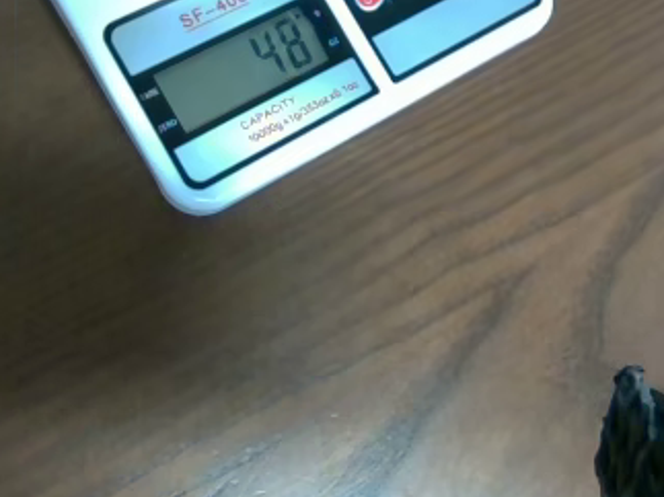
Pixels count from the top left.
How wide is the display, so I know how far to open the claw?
21 millimeters

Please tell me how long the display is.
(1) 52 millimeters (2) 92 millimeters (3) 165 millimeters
1

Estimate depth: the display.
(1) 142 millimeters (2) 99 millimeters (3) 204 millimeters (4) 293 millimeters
3

